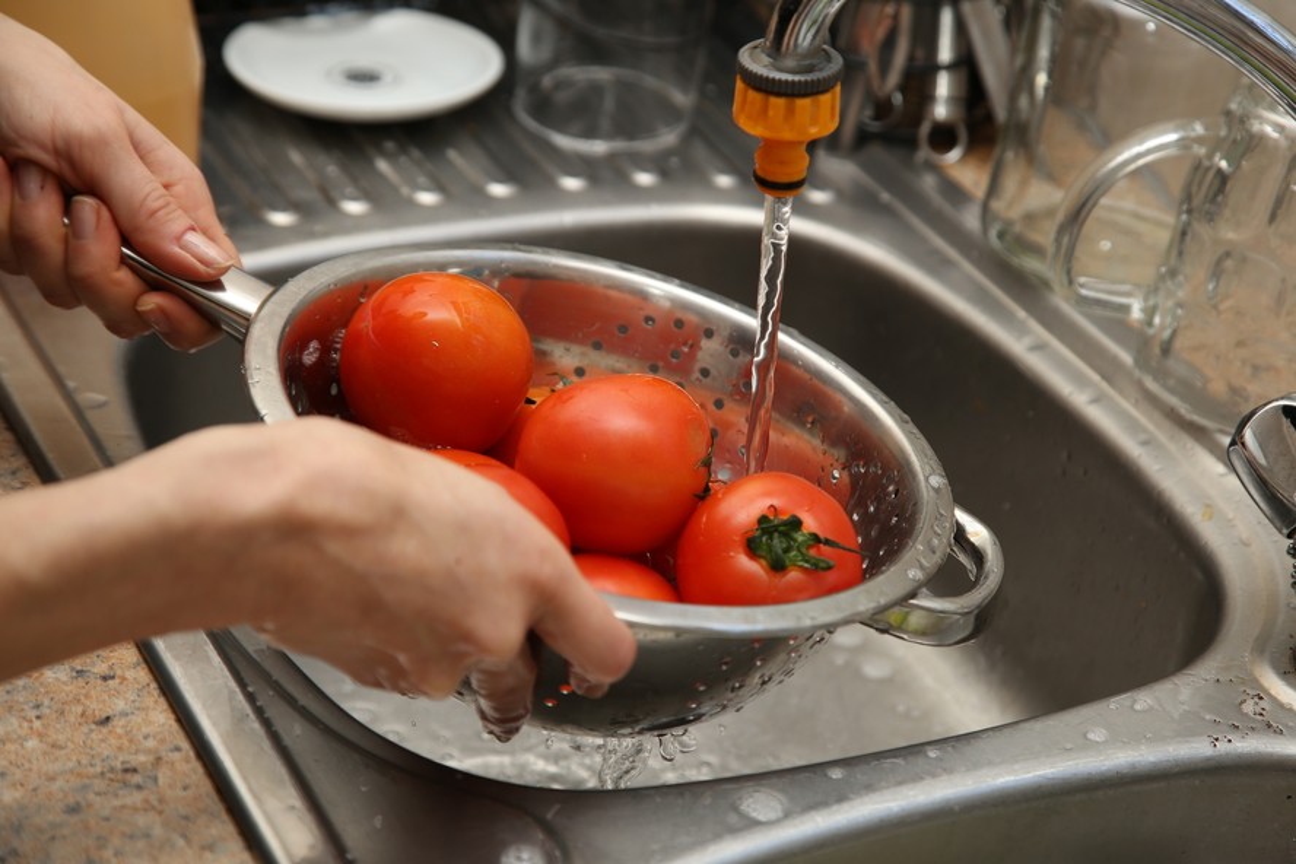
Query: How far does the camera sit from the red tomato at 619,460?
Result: 30.7 inches
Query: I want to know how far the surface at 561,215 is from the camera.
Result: 43.1 inches
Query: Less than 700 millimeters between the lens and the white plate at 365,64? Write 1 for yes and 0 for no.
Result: 0
